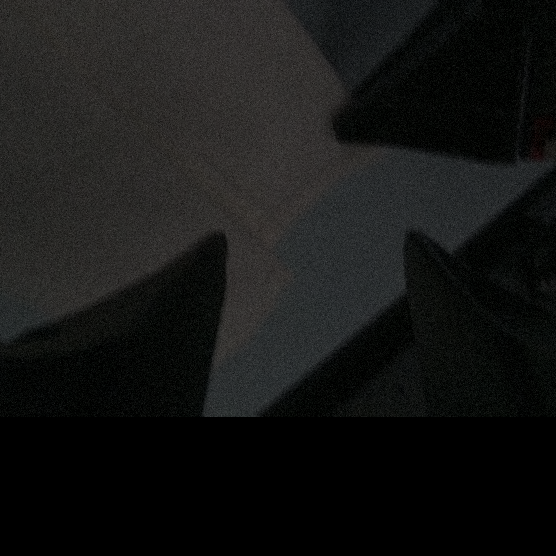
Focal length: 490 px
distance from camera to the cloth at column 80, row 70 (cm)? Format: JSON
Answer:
{"value_cm": 18.5}
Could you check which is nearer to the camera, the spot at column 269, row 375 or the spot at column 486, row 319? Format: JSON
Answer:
{"value": "spot at column 486, row 319"}
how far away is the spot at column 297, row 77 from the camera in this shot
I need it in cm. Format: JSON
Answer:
{"value_cm": 22.6}
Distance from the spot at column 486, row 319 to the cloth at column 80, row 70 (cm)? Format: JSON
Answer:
{"value_cm": 16.6}
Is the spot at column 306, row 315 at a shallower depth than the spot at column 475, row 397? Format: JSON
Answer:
{"value": false}
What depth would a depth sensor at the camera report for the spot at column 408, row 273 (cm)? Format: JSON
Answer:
{"value_cm": 15.1}
